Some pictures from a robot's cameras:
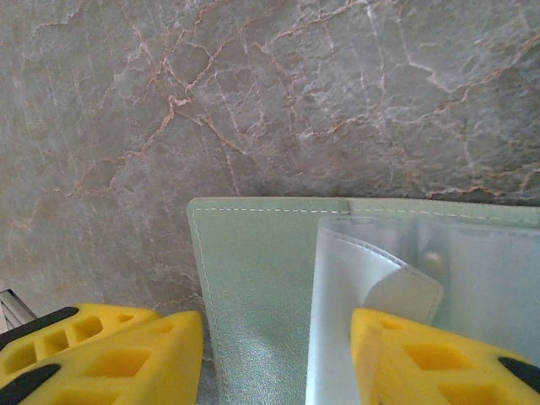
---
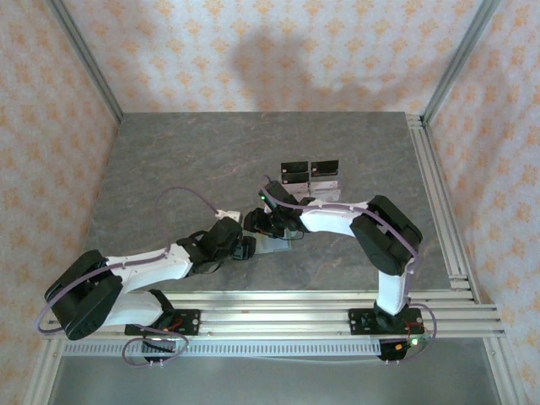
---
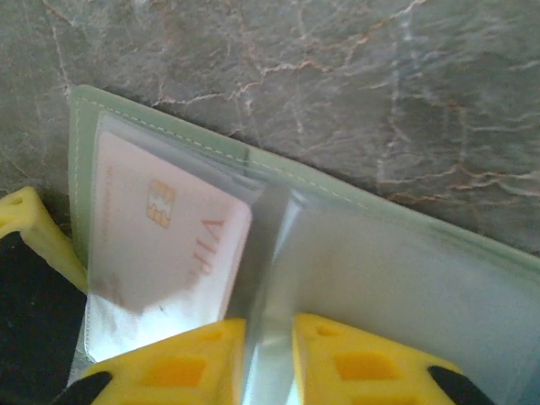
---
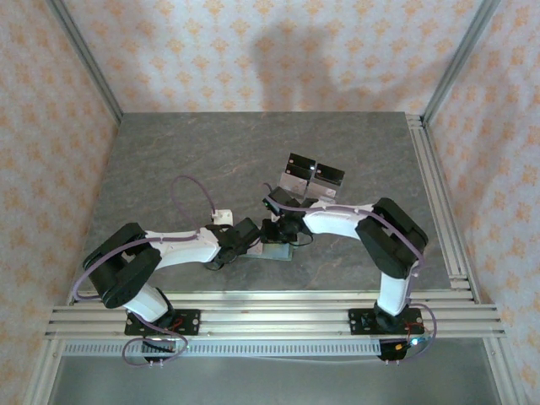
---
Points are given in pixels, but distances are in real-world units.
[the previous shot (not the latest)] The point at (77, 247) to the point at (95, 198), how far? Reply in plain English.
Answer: Roughly 0.023 meters.
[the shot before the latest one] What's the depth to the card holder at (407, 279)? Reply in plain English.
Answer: Roughly 0.081 meters.
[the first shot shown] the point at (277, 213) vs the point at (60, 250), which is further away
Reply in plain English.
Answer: The point at (60, 250) is more distant.
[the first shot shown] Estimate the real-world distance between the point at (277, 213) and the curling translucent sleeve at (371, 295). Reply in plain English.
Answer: I'd say 0.040 meters.
